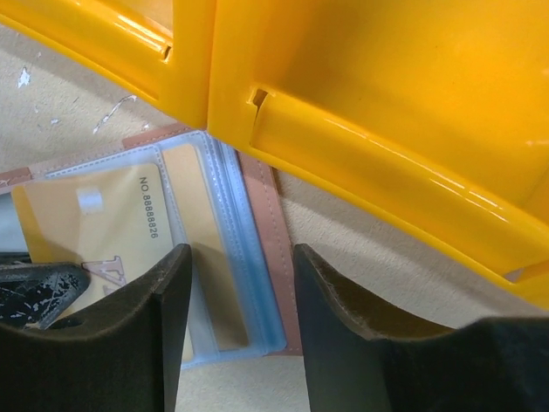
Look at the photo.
### Tell me how far into the scene the yellow card located at (106, 216) sits, measured from the camera. (in centimeters) Round it.
15

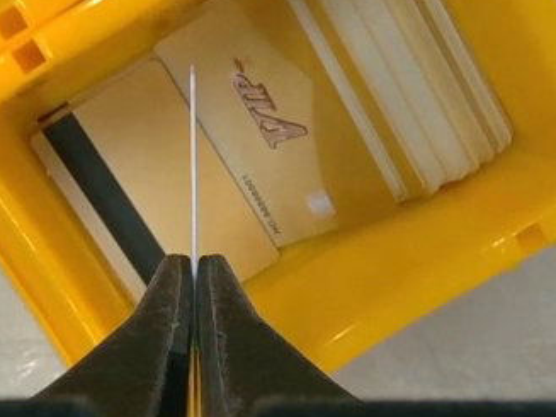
### Tell me how far into the scene the credit card located at (192, 164) sits, measured from the camera. (in centimeters) Round it.
26

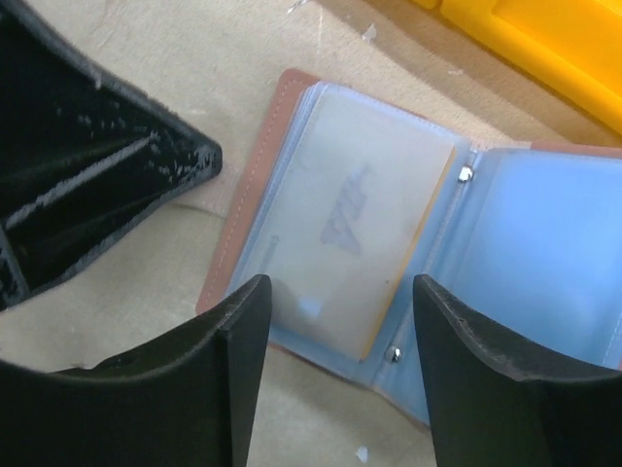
### Tell me how far into the scene pixel (5, 314) sits, measured from the camera. (in centimeters) Round it.
18

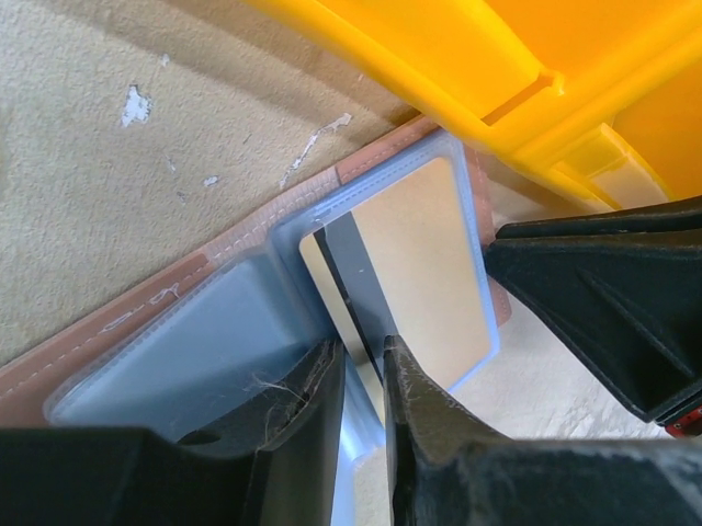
### Tell me how far into the scene pixel (168, 105) sits, measured from the camera. (in centimeters) Round it.
11

